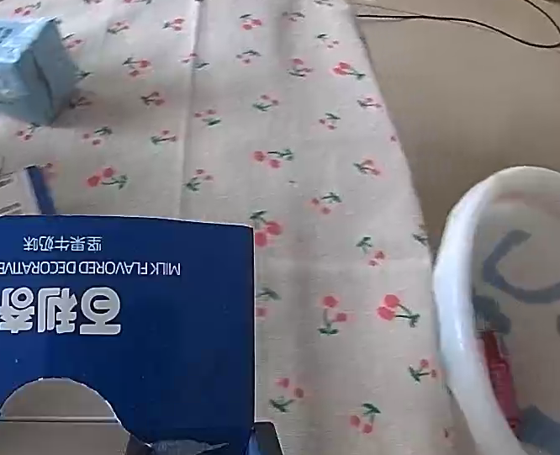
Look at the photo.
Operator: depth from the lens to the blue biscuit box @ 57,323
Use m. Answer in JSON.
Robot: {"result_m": 0.099}
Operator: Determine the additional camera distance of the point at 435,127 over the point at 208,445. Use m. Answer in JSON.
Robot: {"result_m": 0.618}
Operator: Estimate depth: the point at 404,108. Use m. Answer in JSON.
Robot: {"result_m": 0.735}
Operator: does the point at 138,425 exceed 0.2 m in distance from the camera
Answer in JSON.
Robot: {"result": false}
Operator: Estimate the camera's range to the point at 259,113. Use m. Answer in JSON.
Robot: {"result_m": 0.260}
